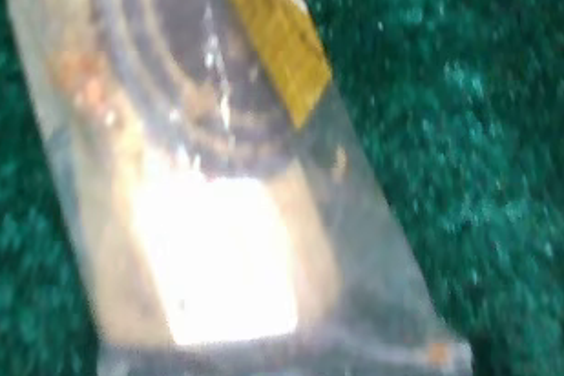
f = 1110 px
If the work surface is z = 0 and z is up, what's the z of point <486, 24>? 0.0 in
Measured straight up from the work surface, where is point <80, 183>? 0.9 in
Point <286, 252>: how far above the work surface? 1.1 in
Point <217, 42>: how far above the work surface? 1.3 in
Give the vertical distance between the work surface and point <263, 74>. 1.2 in
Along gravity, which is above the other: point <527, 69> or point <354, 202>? point <354, 202>
